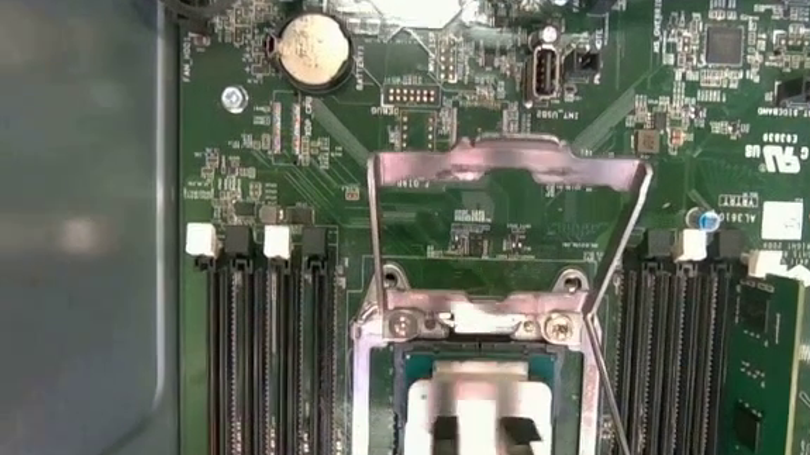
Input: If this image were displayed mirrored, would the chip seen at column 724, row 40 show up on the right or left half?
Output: Left.
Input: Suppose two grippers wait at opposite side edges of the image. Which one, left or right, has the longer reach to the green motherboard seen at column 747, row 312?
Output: Left.
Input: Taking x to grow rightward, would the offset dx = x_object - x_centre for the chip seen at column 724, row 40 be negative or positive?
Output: Positive.
